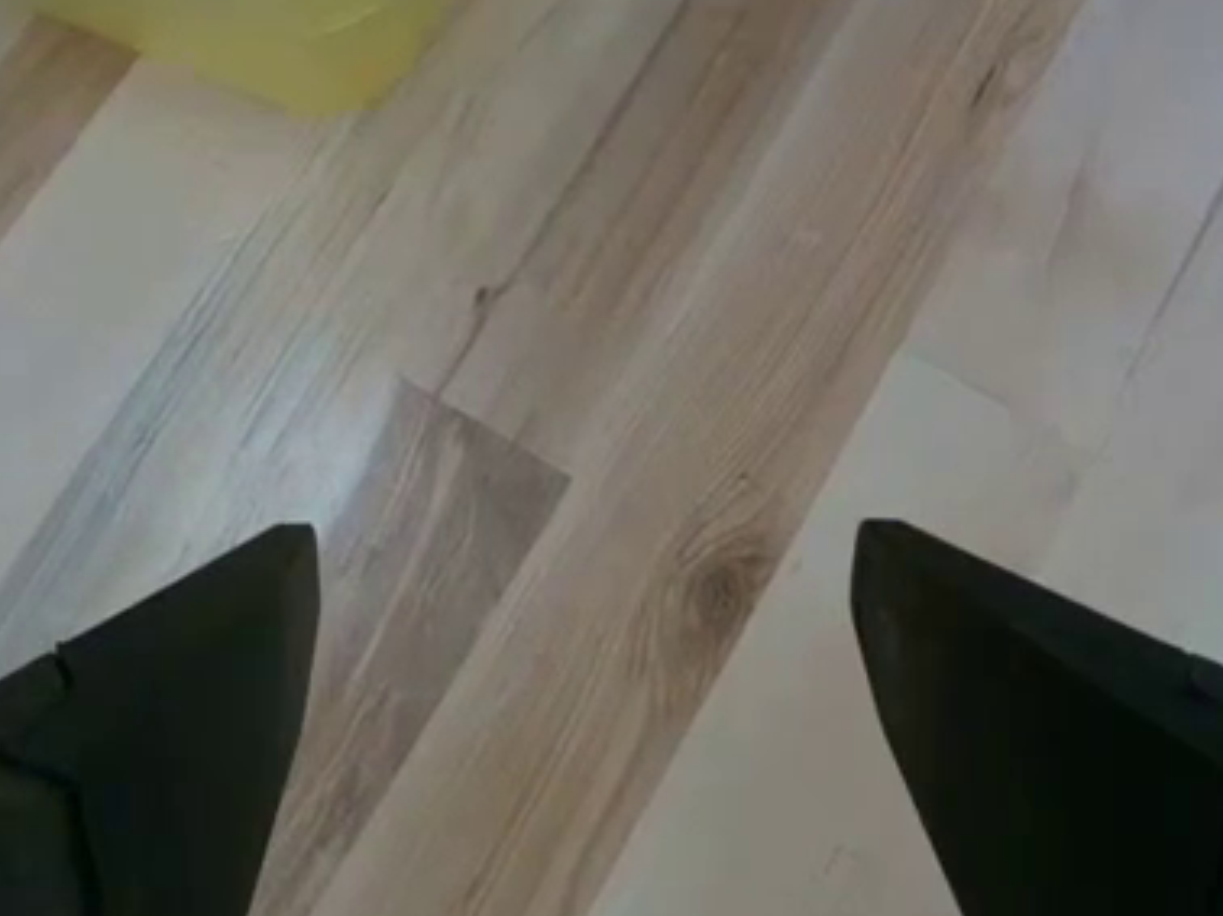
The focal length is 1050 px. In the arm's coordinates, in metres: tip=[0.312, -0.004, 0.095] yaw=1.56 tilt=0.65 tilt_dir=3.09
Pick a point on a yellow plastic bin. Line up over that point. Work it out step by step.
Yellow plastic bin: at (302, 24)
Where the gripper would land: (535, 639)
Offset right in the image ≈ -0.045 m
Offset up in the image ≈ 0.110 m
Image right, in the arm's axes = (cos(yaw), sin(yaw)) = (cos(1.56), sin(1.56)) = (0.011, 1.000)
Image up, in the arm's axes = (-sin(yaw), cos(yaw)) = (-1.000, 0.011)
Move = offset right × image right + offset up × image up = -0.045 × (0.011, 1.000) + 0.110 × (-1.000, 0.011) = (-0.110, -0.044) m
Goal = tip + move = (0.312, -0.004) + (-0.110, -0.044) = (0.202, -0.048) m
Length of the move = √((-0.110)² + (-0.044)²) = 0.118 m
Lined up before the move (within 0.02 m)? 0.118 ≥ 0.02, so no
